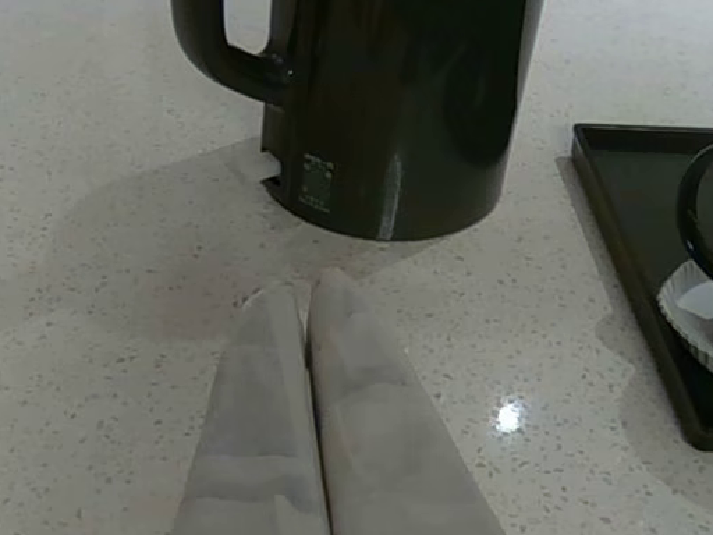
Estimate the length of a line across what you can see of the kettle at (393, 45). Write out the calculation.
Actual span ≈ 17.2 cm
Endpoints: (178, 45), (534, 45)
Span in the image = 534 - 178 = 356 px
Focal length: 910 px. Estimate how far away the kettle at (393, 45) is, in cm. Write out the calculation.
Depth = focal length · actual span / span in the image = 910 · 17.2 / 356 = 44.0 cm
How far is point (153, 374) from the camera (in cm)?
41.1
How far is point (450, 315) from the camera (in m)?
0.445
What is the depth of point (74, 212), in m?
0.504
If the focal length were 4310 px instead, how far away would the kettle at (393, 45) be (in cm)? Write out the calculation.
Depth = focal length · actual span / span in the image = 4310 · 17.2 / 356 = 208.2 cm
